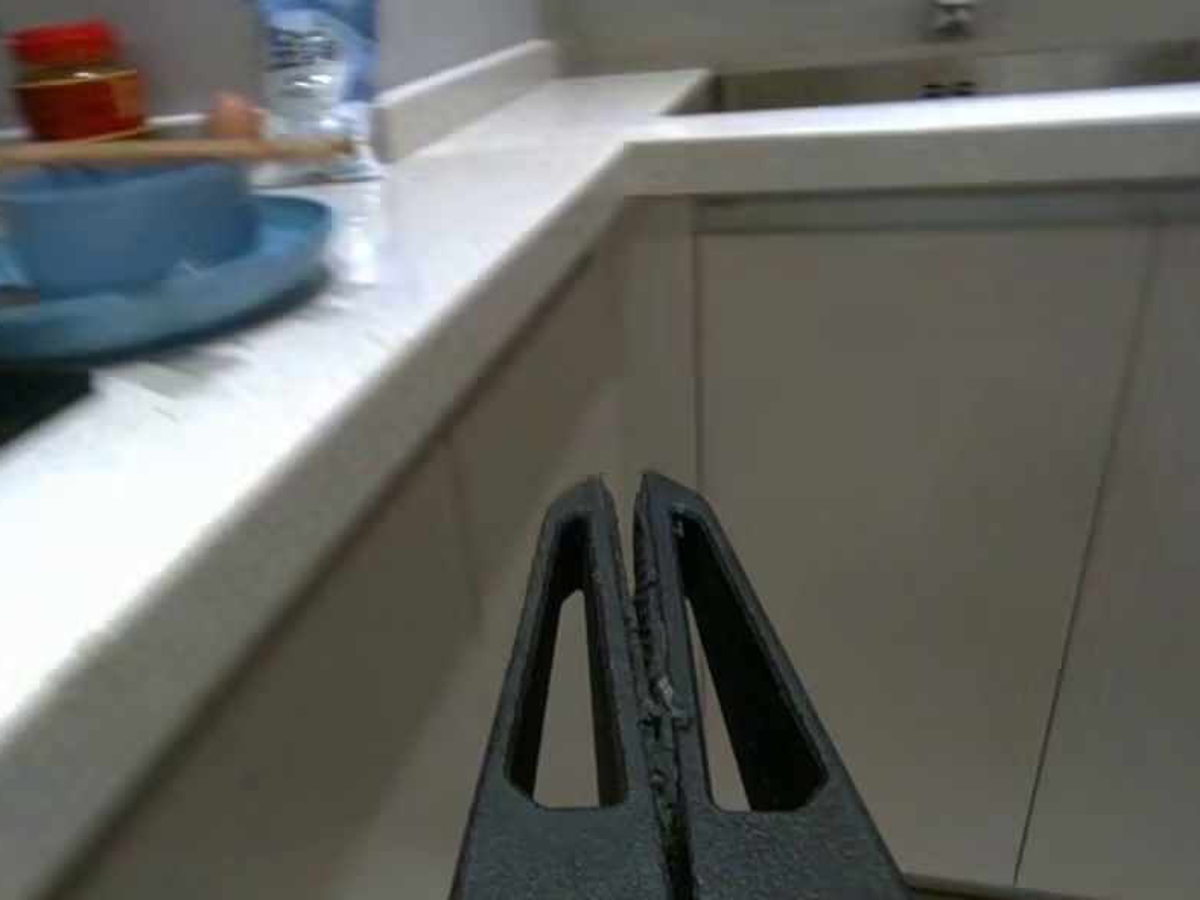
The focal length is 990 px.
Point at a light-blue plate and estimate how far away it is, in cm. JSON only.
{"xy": [110, 324], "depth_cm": 38.7}
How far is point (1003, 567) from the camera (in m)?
0.827
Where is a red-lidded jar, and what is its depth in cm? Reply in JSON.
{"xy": [76, 88], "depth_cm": 68.5}
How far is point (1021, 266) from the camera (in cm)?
69.8
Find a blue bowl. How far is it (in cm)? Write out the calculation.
Location: (110, 225)
Edges: (5, 237), (256, 209)
Size in pixels = √((256 - 5)² + (237 - 209)²) = 253 px
True size ≈ 10.1 cm
Depth = focal length × true size / size in pixels = 990 × 10.1 / 253 = 39.5 cm
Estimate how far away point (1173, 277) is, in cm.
67.2
